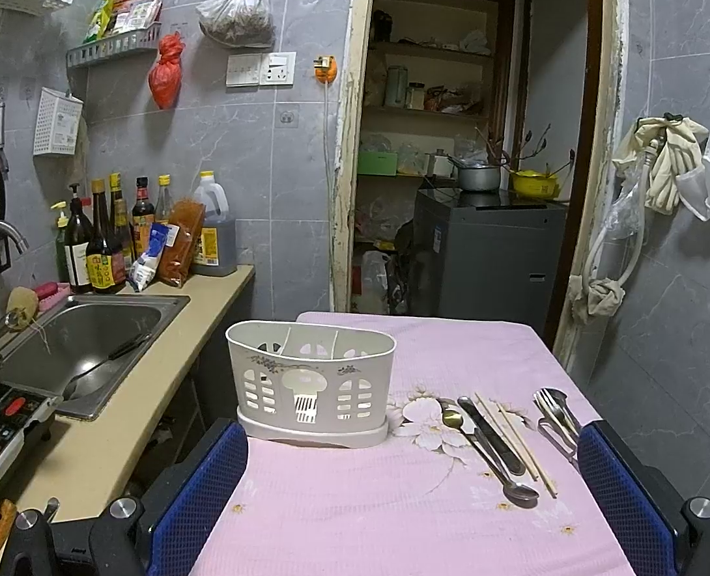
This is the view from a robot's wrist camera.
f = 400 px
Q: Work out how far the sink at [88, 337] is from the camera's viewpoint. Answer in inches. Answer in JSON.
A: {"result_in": 30.8}
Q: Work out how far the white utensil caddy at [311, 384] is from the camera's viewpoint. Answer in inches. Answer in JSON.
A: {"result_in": 16.2}
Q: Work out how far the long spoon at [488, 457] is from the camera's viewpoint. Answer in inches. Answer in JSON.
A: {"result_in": 16.4}
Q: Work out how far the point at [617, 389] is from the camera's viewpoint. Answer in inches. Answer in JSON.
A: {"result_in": 39.2}
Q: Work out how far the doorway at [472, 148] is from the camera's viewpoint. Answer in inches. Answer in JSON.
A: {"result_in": 84.7}
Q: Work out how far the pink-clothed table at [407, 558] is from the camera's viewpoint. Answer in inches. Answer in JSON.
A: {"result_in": 11.7}
